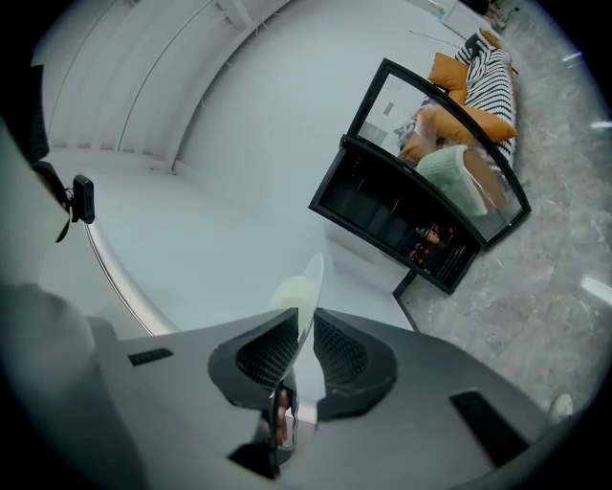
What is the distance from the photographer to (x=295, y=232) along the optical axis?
1.132m

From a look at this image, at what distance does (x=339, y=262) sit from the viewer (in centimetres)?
111.3

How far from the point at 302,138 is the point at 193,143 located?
1.197 metres

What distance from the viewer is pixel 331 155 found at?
37.82 inches

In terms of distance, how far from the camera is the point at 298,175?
1.037 meters

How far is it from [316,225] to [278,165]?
0.560m

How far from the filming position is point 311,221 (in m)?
1.095

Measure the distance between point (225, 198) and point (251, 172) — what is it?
1.118ft

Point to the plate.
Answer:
(304,293)

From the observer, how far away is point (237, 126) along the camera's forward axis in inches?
40.40

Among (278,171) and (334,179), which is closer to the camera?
(334,179)

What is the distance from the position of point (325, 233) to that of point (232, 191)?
879 mm

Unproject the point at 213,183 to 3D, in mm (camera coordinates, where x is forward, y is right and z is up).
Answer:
(1177, -853, 544)

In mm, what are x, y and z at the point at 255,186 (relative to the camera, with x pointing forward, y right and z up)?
(1115, -402, 453)

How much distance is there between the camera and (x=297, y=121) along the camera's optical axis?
939mm

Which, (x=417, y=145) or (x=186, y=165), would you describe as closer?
(x=417, y=145)

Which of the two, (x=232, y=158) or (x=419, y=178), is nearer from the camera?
(x=419, y=178)

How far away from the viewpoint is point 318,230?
3.595 ft
